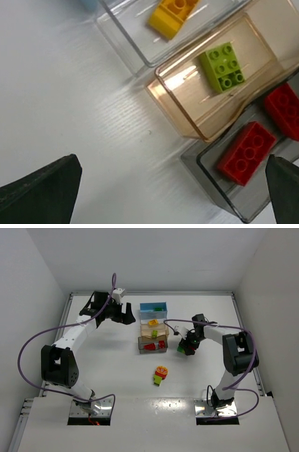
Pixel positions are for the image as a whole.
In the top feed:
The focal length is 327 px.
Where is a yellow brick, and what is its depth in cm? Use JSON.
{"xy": [174, 4], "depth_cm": 32.6}
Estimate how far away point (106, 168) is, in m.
0.32
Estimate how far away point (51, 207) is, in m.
0.12
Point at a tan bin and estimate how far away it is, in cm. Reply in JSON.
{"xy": [283, 27], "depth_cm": 35.0}
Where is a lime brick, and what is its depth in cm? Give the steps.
Location: (223, 67)
Edge pixels: (212, 48), (230, 88)
Size in pixels = sqrt((230 - 212)**2 + (88 - 48)**2) = 44 px
Physical size ~ 4.6 cm
Depth = focal length * physical size / size in pixels = 327 * 4.6 / 44 = 34.2 cm
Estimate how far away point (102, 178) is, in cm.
32.0
